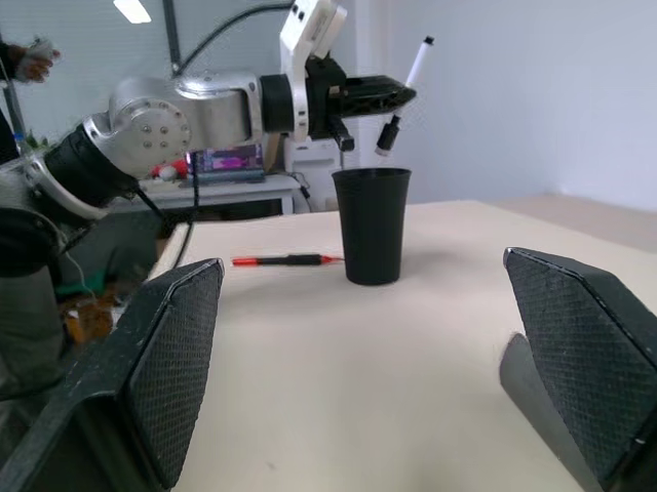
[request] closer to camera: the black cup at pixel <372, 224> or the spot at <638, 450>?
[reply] The spot at <638, 450>.
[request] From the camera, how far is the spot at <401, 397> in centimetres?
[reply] 25.0 cm.
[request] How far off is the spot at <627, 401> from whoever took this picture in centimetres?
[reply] 6.2 cm.
